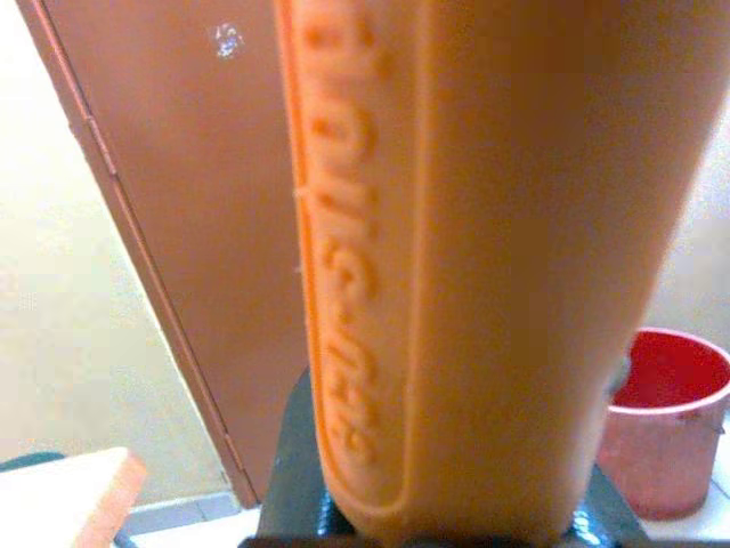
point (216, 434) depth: 1089 millimeters
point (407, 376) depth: 55 millimeters
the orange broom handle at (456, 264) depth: 47 millimeters
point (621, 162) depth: 43 millimeters
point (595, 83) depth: 40 millimeters
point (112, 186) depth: 844 millimeters
